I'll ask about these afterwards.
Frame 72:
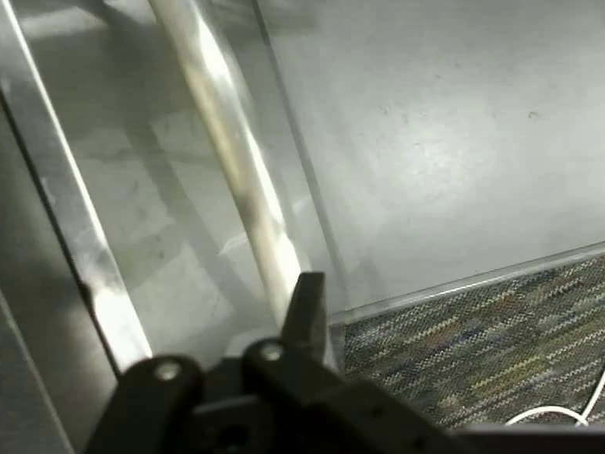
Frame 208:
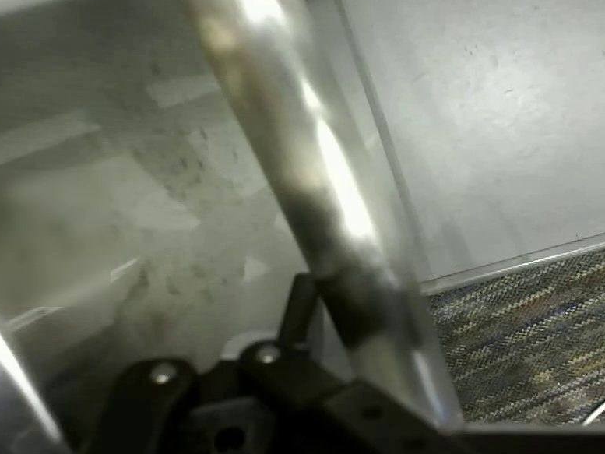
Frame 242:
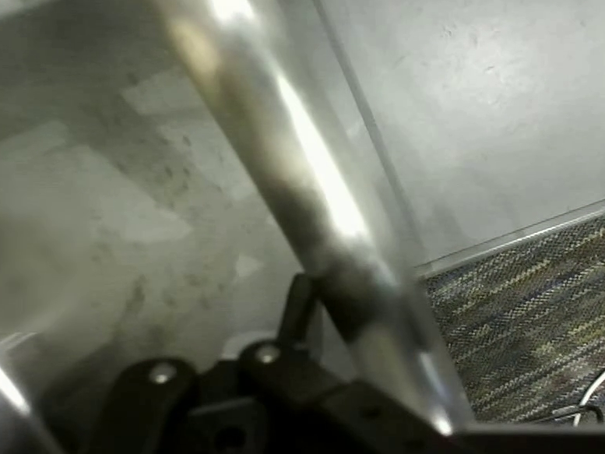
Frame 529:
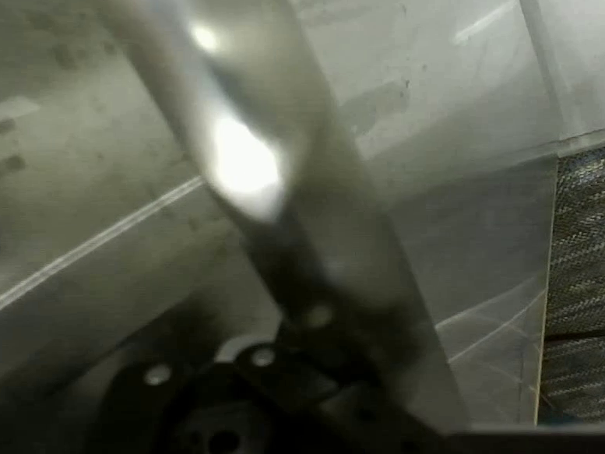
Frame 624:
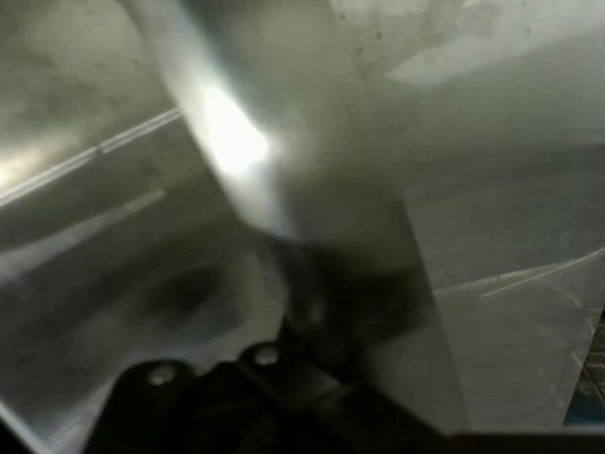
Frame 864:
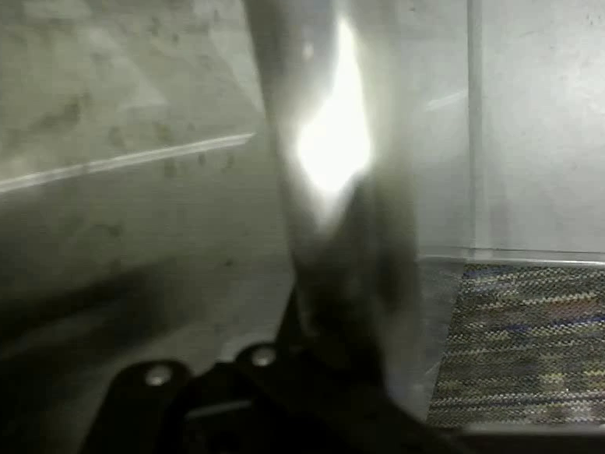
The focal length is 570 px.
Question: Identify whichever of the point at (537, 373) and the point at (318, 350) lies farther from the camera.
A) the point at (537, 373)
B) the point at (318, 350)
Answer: A

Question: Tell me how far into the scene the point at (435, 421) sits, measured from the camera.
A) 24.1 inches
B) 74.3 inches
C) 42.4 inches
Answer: C

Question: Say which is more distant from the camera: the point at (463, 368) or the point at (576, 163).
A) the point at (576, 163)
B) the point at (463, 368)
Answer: B

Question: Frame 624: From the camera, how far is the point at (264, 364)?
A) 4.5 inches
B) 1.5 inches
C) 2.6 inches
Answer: A

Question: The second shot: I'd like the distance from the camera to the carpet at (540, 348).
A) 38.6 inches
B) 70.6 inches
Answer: A

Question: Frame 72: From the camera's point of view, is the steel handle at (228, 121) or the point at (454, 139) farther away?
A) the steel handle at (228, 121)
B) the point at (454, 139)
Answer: B

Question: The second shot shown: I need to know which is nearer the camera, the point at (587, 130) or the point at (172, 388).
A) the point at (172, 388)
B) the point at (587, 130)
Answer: A

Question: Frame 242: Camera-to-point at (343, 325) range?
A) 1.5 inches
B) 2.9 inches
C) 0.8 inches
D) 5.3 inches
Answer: D

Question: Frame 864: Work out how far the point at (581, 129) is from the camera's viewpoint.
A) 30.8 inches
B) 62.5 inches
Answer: A

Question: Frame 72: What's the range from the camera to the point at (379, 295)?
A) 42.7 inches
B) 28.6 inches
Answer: A

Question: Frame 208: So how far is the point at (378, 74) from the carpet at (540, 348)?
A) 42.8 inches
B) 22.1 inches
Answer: B

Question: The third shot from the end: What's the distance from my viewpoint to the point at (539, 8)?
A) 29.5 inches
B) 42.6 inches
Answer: A

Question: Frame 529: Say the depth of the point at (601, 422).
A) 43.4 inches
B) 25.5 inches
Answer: A

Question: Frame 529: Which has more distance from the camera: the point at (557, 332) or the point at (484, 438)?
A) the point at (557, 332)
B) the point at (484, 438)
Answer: A

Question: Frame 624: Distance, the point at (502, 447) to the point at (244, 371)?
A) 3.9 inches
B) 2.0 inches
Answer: B

